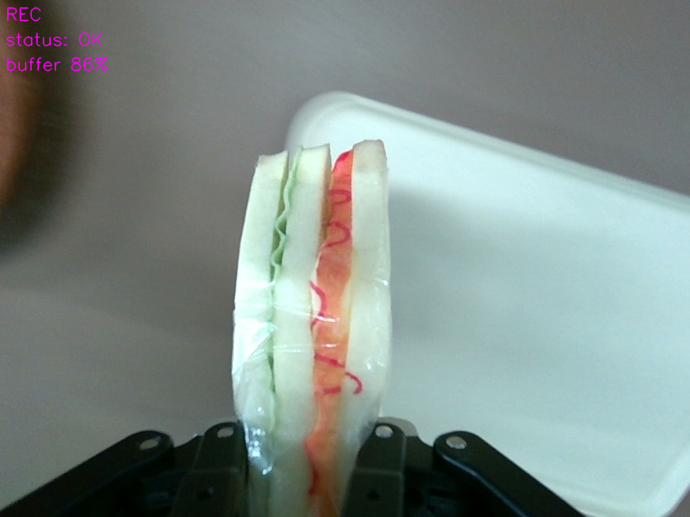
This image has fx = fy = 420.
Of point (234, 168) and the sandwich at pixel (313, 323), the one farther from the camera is point (234, 168).
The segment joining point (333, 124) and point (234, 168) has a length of 7.7 centimetres.
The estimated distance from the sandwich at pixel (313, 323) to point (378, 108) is 20.0 centimetres.
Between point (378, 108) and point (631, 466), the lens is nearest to point (378, 108).
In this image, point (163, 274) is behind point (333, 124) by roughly 4.4 centimetres.
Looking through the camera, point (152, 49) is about 27.4 centimetres away.
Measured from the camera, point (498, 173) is 28.5 centimetres away.
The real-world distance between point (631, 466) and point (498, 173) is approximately 27.6 centimetres.
